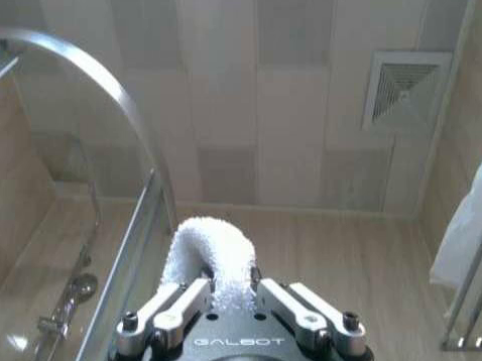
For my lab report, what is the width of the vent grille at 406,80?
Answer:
About 0.280 meters across.
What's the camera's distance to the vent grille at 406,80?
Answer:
Depth: 1.332 meters.
